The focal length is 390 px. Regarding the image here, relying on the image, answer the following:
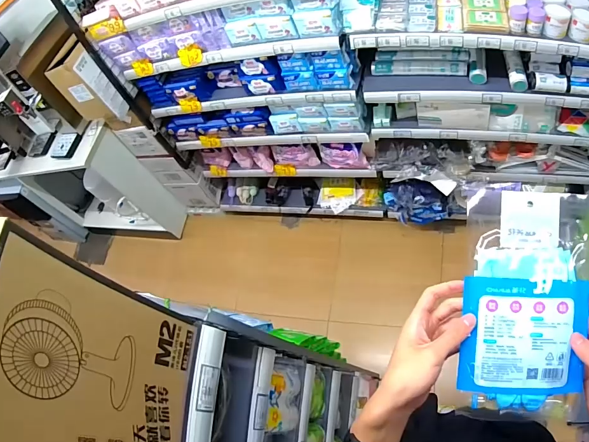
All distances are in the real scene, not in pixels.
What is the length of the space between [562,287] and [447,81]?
90.1cm

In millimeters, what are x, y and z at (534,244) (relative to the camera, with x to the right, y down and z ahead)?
(261, 26, 374)

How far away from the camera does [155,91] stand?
1.44 m

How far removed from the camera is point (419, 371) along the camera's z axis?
362 mm

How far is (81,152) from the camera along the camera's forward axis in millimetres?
1574

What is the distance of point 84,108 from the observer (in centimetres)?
161.7

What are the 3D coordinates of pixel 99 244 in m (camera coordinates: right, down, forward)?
(-1.341, 0.143, 2.434)

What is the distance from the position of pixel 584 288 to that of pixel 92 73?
1522mm

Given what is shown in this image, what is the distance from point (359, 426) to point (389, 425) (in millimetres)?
34

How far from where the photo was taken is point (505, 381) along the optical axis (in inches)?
13.71

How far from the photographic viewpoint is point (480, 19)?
0.85 metres

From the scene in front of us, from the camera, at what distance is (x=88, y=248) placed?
8.134 feet

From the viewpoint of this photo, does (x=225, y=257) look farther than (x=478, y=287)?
Yes

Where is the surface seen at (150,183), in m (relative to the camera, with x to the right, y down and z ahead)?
(-0.764, -0.193, 1.964)

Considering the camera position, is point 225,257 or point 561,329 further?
point 225,257

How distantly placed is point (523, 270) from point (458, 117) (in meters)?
0.94

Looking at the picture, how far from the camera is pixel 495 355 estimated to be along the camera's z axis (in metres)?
0.36

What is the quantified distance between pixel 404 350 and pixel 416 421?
0.28 metres

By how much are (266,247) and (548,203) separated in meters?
1.71

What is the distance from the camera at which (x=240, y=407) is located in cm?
60.7
